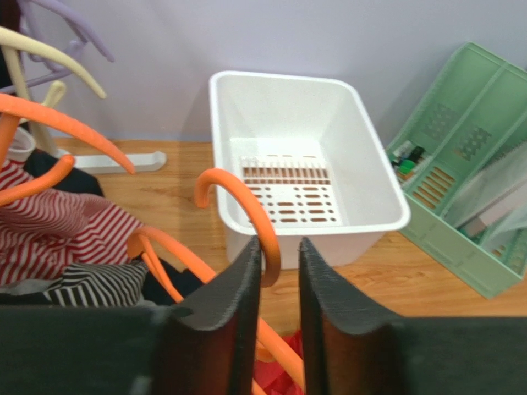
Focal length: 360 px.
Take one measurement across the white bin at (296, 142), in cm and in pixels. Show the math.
Actual size ≈ 37.6 cm
Edges: (260, 73), (348, 263)
Apparent size = √((348 - 260)² + (263 - 73)²) = 209 px
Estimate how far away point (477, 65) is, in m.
0.690
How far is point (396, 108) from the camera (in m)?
0.803
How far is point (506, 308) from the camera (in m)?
0.661
